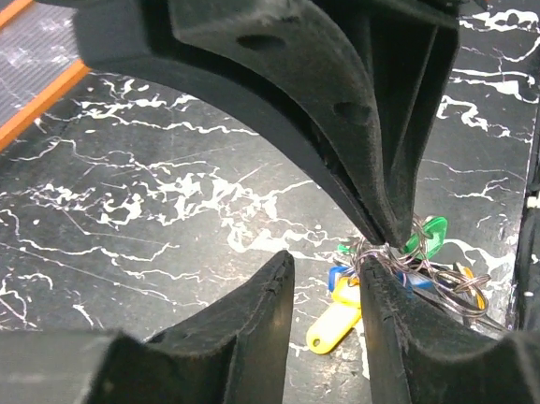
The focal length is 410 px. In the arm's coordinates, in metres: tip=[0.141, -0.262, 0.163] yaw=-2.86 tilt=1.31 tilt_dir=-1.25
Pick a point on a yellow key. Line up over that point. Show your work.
Yellow key: pixel (335, 324)
Spot straight below the gripper: (324, 258)
Error right in the picture: about -0.019 m, after correcting for the viewing angle (in raw pixels, the point is right of the landing spot)
Error up in the picture: about -0.002 m
Picture right, in the arm's axes = (cos(yaw), sin(yaw)) = (cos(-2.86), sin(-2.86)) = (-0.961, -0.278)
Picture up, in the arm's axes = (-sin(yaw), cos(yaw)) = (0.278, -0.961)
Move = error right * picture right + error up * picture up = -0.019 * (-0.961, -0.278) + (-0.002) * (0.278, -0.961) = (0.018, 0.007) m
New position = tip + move = (0.141, -0.262) + (0.018, 0.007) = (0.159, -0.255) m
Length of the move = sqrt(0.018^2 + 0.007^2) = 0.019 m
Lined up already (within 0.02 m)? 0.019 < 0.02, so yes
